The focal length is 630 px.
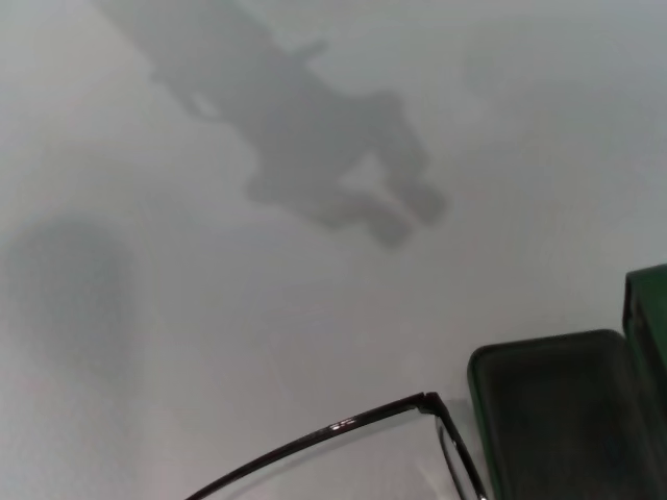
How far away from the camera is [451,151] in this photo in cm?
29.2

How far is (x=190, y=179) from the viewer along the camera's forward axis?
294mm

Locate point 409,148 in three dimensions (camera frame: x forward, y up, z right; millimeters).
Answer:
(294, 48, 32)

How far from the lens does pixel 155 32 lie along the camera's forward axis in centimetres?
33.2

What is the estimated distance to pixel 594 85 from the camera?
303 mm

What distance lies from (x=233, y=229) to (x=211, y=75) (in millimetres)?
89

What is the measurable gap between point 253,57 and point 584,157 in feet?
0.550

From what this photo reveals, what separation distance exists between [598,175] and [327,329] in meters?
0.139

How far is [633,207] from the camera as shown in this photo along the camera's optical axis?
0.276 m

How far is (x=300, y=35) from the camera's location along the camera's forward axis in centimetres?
32.6

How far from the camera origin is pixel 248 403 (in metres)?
0.250

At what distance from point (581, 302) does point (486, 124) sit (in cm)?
9.4

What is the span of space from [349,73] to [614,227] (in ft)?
0.471

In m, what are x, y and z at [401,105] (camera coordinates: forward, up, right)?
(0.305, 0.070, 0.029)

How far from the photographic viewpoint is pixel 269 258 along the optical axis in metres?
0.275

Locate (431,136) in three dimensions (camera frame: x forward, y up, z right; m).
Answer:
(0.296, 0.054, 0.043)

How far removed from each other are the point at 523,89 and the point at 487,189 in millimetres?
59

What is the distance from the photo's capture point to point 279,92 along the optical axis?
0.312 m
